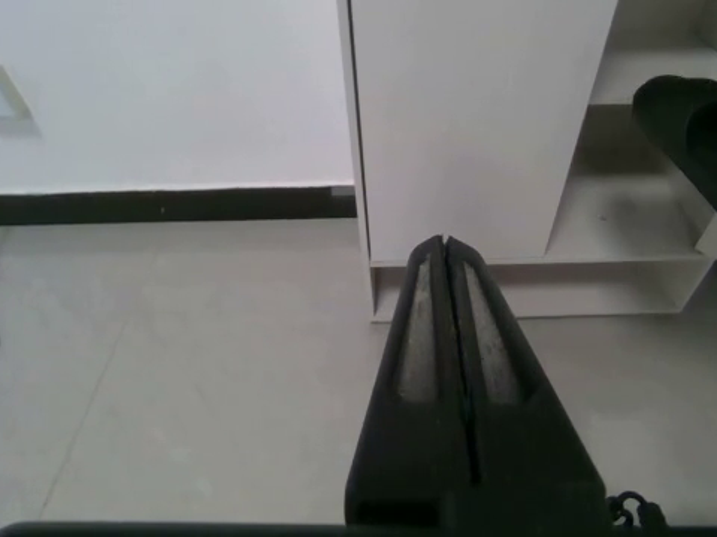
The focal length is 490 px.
Please tell me the depth of point (268, 257) as seen from the camera. Measure in cm. 71.3 cm.
Please tell me the depth of point (365, 157) as seen from the camera. Measure in cm. 44.5 cm.
Please tell me the depth of point (484, 30) as seen from the camera. Measure in cm. 36.2 cm.
Please tell me the depth of point (666, 35) as seen from the camera. Measure in cm. 53.7 cm.
Please tell me the depth of point (156, 137) as seen from the camera. Measure in cm. 68.2 cm.
Please tell me the depth of point (250, 403) as seen from the camera. Measure in cm. 57.3 cm.
Depth to point (268, 306), please. Measure in cm. 66.1 cm.
I'd like to know the distance between point (250, 403) and point (484, 30). Measure in cm. 45.4 cm.
